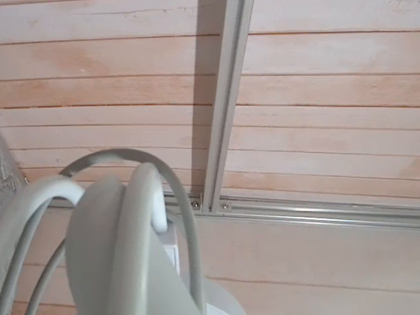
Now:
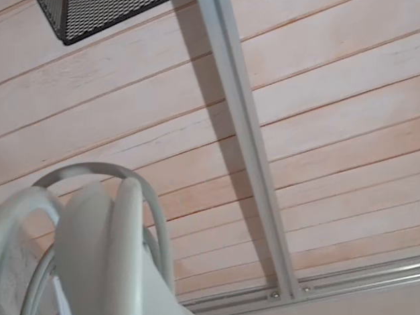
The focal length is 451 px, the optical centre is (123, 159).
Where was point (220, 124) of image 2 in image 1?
[206, 18]
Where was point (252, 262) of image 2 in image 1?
[184, 168]
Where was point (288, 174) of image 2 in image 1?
[250, 93]
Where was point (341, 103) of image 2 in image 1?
[328, 36]
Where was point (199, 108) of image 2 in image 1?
out of view
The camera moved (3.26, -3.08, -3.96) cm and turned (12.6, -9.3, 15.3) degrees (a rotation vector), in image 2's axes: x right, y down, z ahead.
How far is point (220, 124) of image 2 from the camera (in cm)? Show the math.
In image 1: (206, 18)
Lens distortion: small, but non-square pixels can throw off triangulation
Depth ≈ 61.9 cm
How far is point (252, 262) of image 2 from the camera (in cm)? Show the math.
In image 1: (184, 168)
Lens distortion: small, but non-square pixels can throw off triangulation
Depth ≈ 86.9 cm
